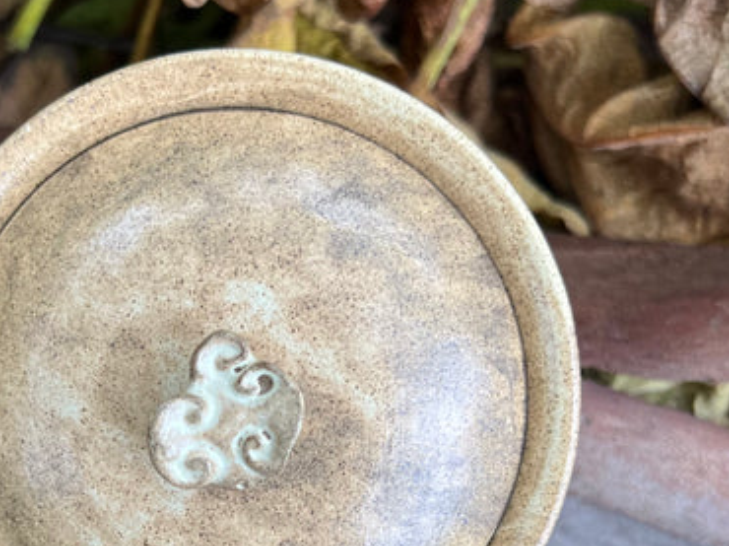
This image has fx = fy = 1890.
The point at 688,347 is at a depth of 32 cm.
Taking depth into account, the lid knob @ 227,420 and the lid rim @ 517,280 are 5 cm apart.
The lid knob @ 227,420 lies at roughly 28 cm from the camera.
